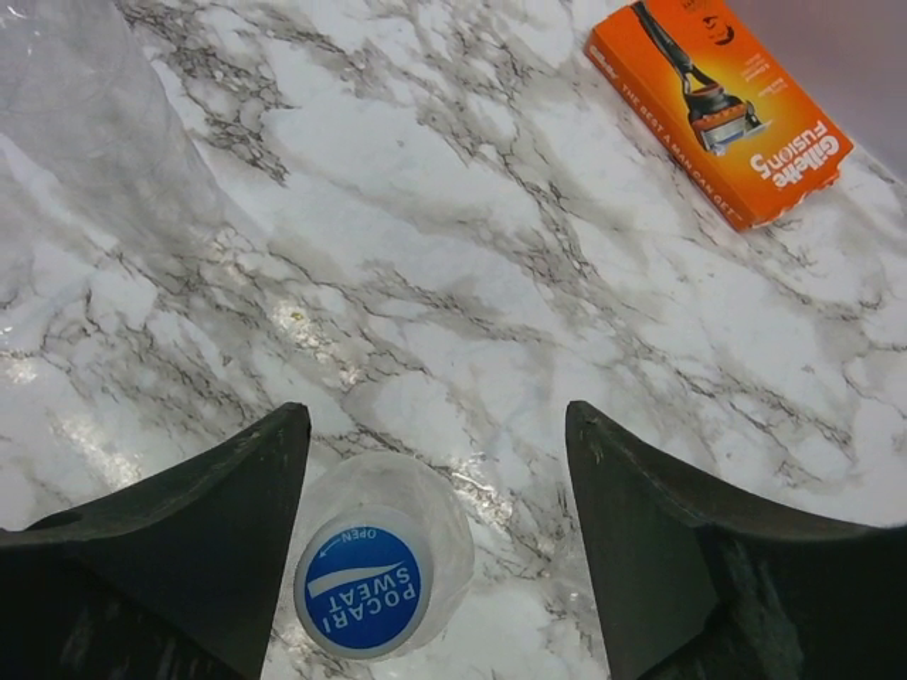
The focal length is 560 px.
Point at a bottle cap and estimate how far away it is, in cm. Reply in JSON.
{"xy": [366, 570], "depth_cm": 12.2}
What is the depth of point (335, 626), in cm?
12.1
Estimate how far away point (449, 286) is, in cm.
35.7
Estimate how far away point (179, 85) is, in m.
0.366
